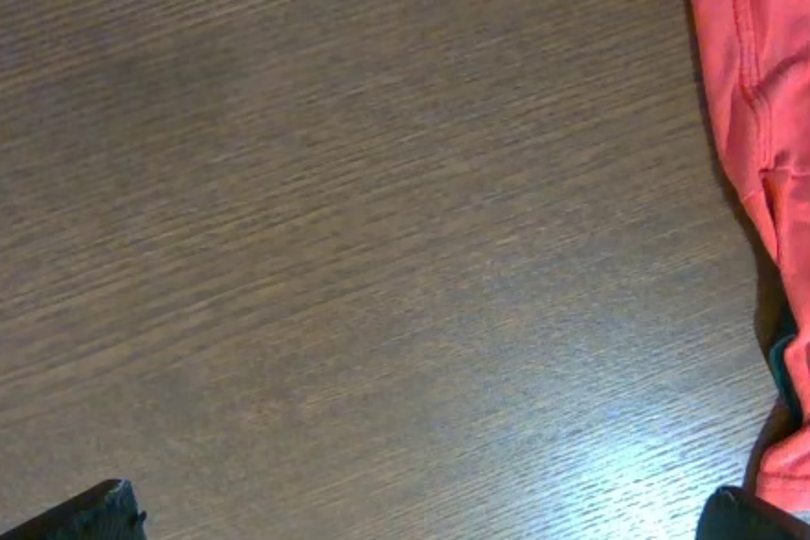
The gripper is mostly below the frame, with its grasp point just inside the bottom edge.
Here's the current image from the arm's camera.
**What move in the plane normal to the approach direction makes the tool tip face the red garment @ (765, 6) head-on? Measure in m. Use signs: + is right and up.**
[+0.130, +0.078]

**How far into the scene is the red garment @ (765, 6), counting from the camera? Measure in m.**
0.224

